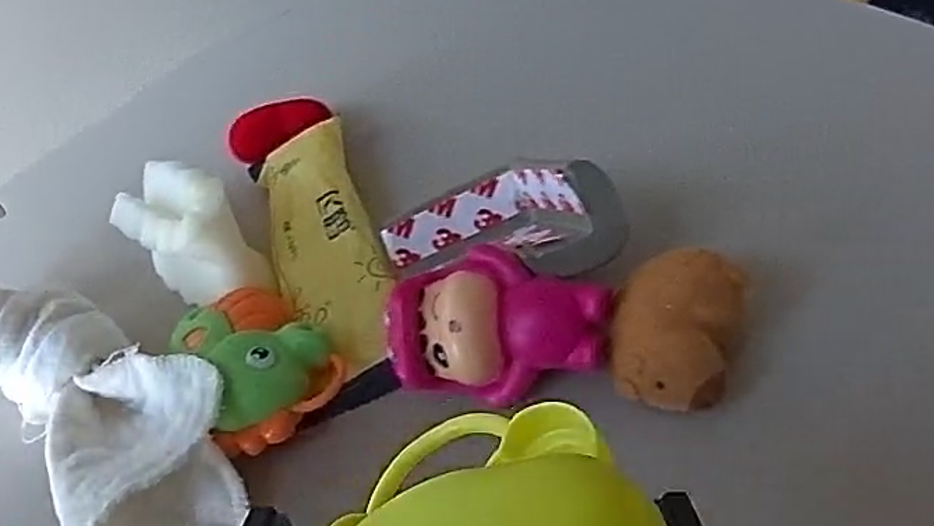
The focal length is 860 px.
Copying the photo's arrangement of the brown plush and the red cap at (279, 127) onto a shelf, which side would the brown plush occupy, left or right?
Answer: right
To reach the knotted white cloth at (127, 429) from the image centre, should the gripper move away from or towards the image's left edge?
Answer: towards
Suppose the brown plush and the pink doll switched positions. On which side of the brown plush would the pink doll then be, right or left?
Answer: right
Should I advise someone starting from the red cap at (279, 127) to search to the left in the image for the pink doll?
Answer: no
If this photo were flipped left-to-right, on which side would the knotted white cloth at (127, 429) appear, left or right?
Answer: right
